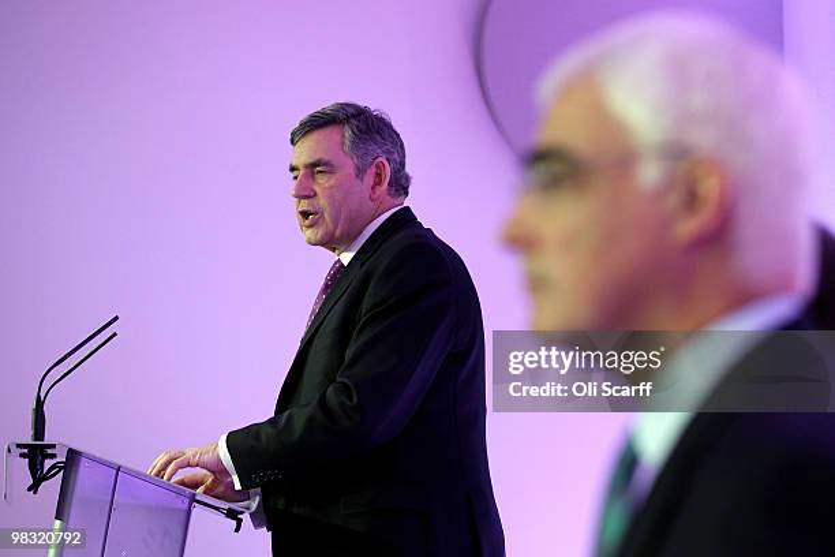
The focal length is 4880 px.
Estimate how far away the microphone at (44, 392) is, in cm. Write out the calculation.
Edges: (105, 321), (36, 493)
Real size across the view ≈ 18.6 cm
Apparent size = √((105 − 36)² + (493 − 321)²) = 185 px
Distance from the camera = focal length × real size / apparent size = 4880 × 18.6 / 185 = 490.6 cm
